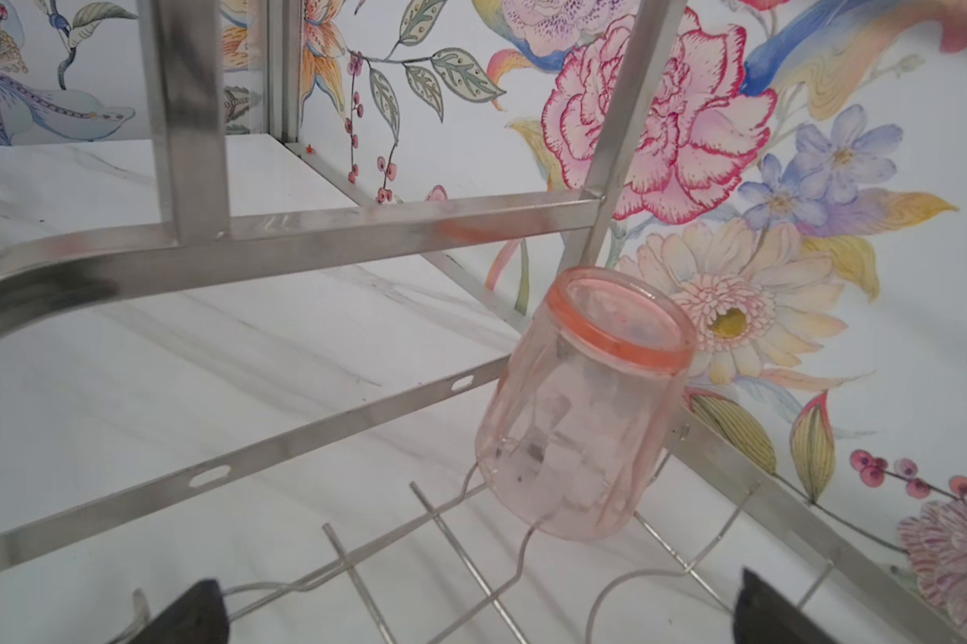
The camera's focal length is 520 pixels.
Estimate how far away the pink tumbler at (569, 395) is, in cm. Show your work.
Real size: about 6.1 cm
Opposite edges: (508, 367), (664, 439)
Size in the image = sqrt((664 - 508)^2 + (439 - 367)^2) = 172 px
Distance from the camera = focal length * real size / size in the image = 520 * 6.1 / 172 = 18.4 cm
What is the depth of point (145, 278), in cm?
11.8
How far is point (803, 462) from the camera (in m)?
0.326
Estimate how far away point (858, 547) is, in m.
0.313
